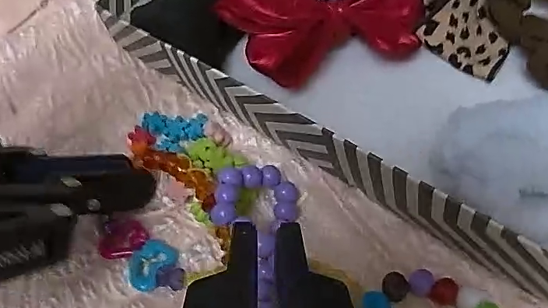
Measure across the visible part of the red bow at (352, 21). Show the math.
Real size ≈ 10.2 cm
Endpoints: (227, 23), (422, 20)
Apparent size = √((422 - 227)² + (23 - 20)²) = 195 px
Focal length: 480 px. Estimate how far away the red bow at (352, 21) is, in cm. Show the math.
Depth = focal length · real size / apparent size = 480 · 10.2 / 195 = 25.1 cm
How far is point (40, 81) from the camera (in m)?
0.29
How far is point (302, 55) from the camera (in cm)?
22.9
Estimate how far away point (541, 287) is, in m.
0.13
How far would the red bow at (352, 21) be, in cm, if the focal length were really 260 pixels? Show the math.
Depth = focal length · real size / apparent size = 260 · 10.2 / 195 = 13.6 cm
